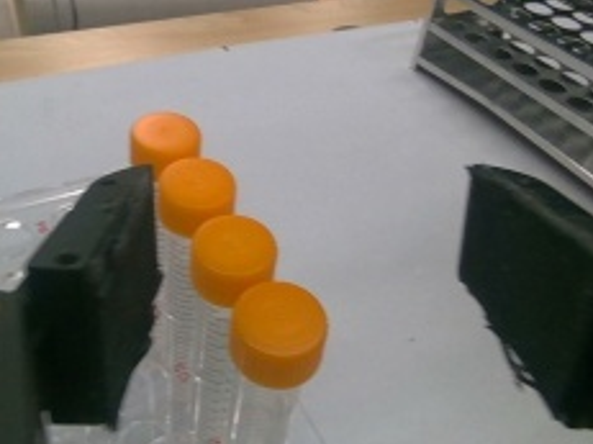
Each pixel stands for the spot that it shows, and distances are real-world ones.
<question>Any idea how far the point at <347, 88> is from the point at <224, 44>?</question>
<answer>131 mm</answer>
<question>Now determine: the point at <391, 85> or the point at <445, 162>, which is farther from the camera?</question>
<answer>the point at <391, 85></answer>
<question>Say the depth of the point at <370, 332>.</question>
<answer>269 mm</answer>
<question>I'd like to know which is nearer the camera: the point at <535, 96> or the point at <109, 37>.</question>
<answer>the point at <535, 96></answer>
<question>What's the depth to the point at <224, 44>?</question>
<answer>486 mm</answer>
<question>From the point at <445, 162>, how far is the point at <535, 96>?</question>
<answer>76 mm</answer>
